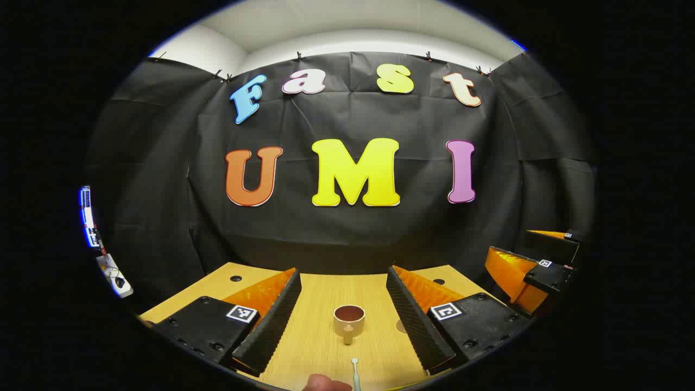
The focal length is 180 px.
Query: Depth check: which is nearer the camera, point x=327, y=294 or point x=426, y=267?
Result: point x=327, y=294
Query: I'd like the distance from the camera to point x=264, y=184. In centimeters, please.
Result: approx. 63.9cm
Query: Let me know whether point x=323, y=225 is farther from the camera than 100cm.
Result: no
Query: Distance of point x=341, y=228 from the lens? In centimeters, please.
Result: approx. 62.9cm
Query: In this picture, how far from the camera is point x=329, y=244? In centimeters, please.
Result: approx. 62.6cm
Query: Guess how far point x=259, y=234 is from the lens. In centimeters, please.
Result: approx. 63.0cm
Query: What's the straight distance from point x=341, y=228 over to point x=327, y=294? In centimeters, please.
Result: approx. 27.2cm
